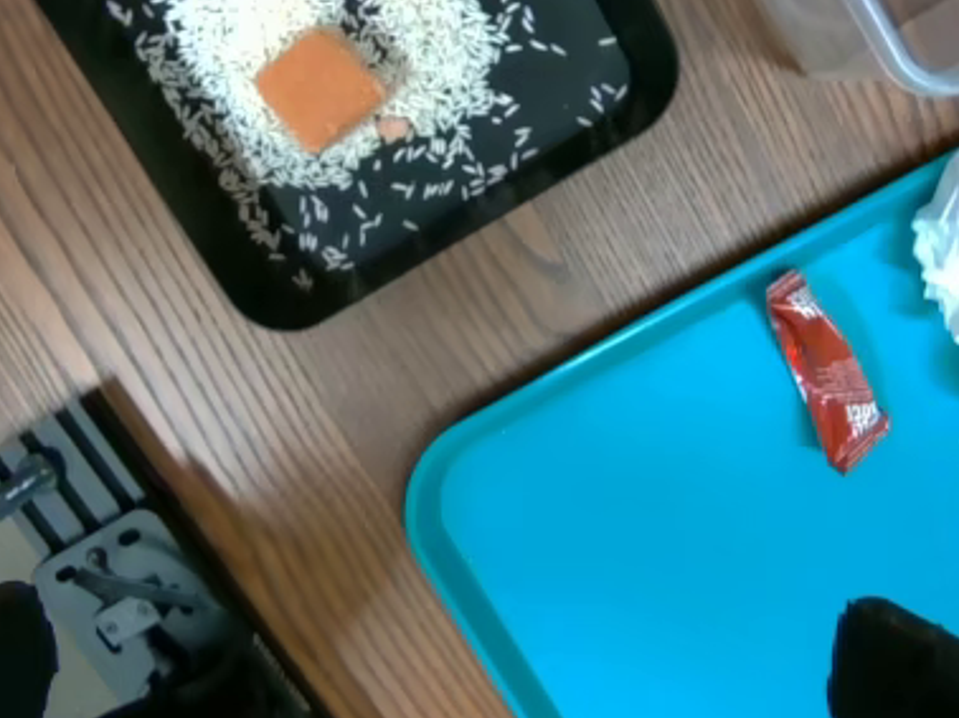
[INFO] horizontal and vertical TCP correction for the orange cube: Left: 0.045m; up: 0.022m
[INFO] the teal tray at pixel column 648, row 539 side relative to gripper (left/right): Right
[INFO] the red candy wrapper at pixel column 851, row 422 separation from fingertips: 0.288m
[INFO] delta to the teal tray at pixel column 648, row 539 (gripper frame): Right: 0.091m; down: 0.170m; forward: 0.219m
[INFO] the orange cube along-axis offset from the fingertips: 0.244m
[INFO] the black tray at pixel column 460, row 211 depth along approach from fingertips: 0.256m
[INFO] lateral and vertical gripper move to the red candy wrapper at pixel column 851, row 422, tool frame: Right: 0.165m; down: 0.105m
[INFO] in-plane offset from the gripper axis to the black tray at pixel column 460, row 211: Right: 0.007m; down: 0.031m
